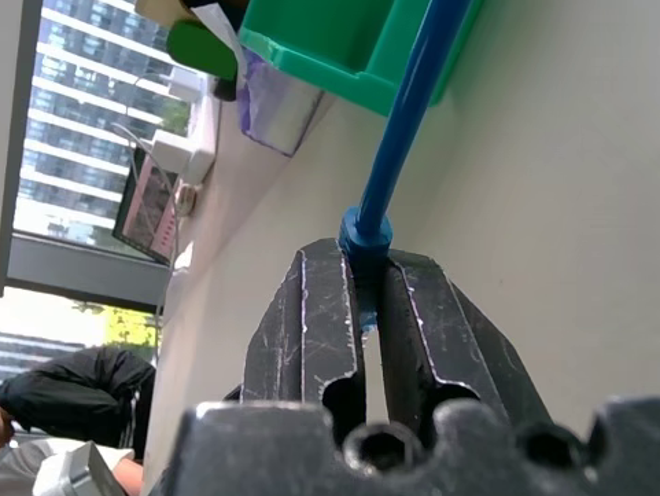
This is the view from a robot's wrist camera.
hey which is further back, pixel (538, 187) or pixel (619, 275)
For pixel (538, 187) versus pixel (619, 275), the deeper object is pixel (538, 187).
